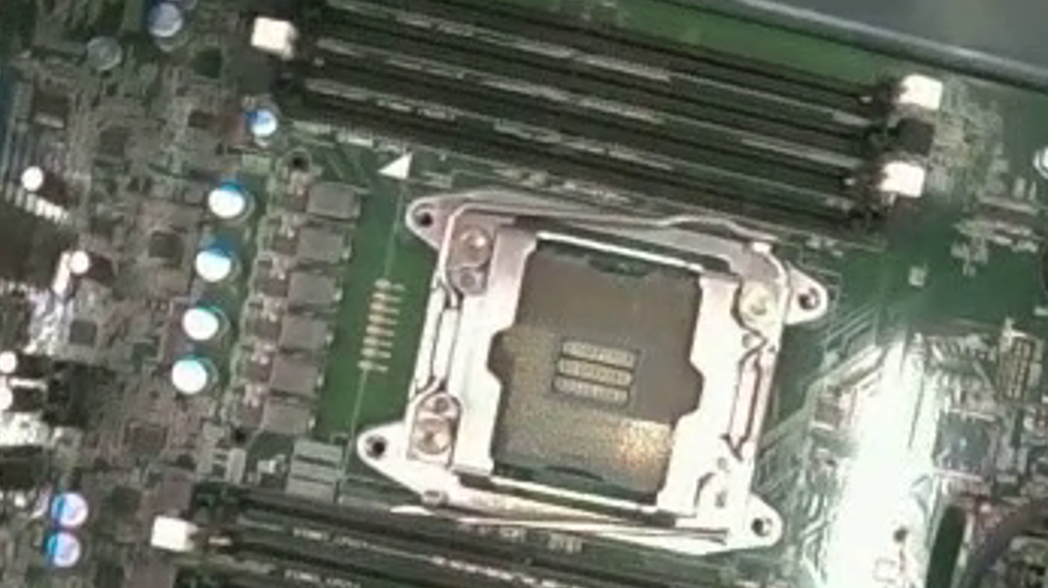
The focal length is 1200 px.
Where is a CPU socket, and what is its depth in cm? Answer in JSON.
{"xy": [598, 350], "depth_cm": 28.5}
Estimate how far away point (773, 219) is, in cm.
28.7
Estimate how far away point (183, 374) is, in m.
0.274
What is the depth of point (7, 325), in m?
0.279
